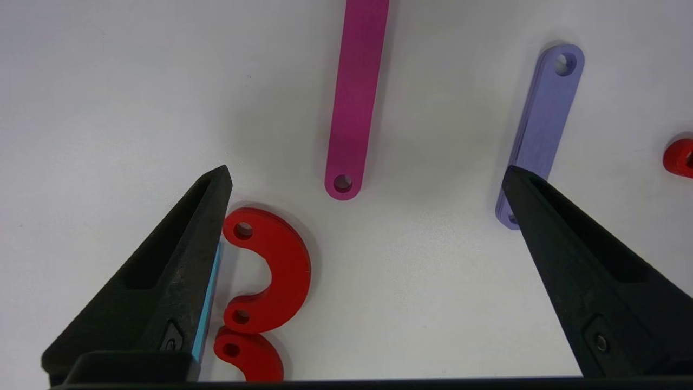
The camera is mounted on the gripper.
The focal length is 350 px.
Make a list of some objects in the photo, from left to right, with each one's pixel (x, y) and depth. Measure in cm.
- red curved piece: [256, 357], 19.6 cm
- red curved piece: [262, 232], 17.4 cm
- magenta flat bar: [364, 31], 14.9 cm
- purple flat bar: [559, 69], 15.9 cm
- red curved piece: [678, 160], 16.7 cm

